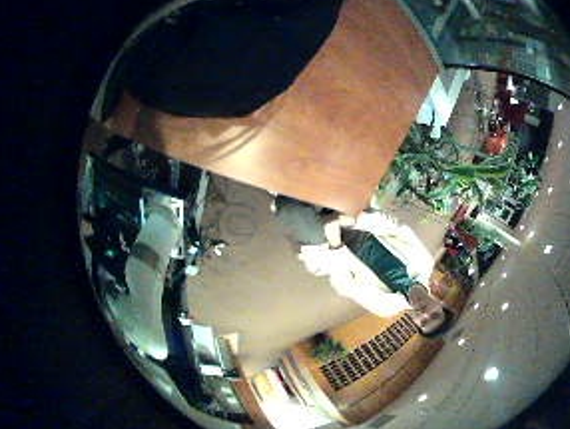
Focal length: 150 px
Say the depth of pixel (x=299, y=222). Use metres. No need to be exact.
Around 0.60 metres.
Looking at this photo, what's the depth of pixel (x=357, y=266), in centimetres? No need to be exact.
Somewhere near 67 centimetres.
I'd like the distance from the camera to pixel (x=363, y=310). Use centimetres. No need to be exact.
Depth: 366 centimetres.
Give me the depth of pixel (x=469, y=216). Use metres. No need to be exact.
1.87 metres, roughly.
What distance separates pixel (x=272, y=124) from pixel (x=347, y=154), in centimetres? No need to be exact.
Roughly 18 centimetres.
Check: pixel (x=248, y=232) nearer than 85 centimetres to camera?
no
